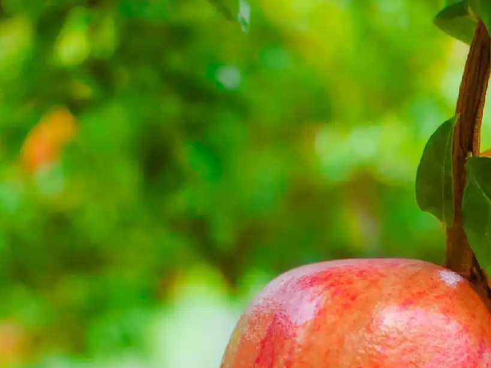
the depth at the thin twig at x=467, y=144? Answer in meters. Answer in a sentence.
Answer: It's 0.448 metres away.
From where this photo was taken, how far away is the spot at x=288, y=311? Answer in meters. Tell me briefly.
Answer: About 0.428 metres.
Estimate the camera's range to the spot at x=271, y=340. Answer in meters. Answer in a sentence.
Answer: It's 0.424 metres away.
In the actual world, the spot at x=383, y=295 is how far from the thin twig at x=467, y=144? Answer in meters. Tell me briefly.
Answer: 0.056 metres or so.
